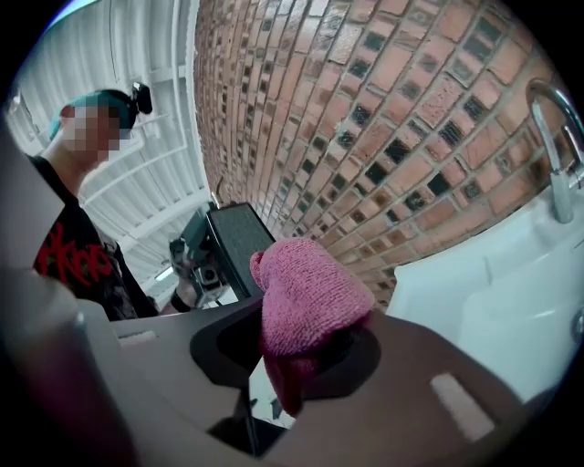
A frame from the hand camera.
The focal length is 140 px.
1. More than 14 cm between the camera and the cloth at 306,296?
No
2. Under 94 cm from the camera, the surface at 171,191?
No
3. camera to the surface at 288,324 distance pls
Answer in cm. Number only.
6.3
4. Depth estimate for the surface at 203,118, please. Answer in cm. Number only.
81.2
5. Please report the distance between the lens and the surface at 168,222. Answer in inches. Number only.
72.9
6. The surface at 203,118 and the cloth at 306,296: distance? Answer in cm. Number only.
136.3
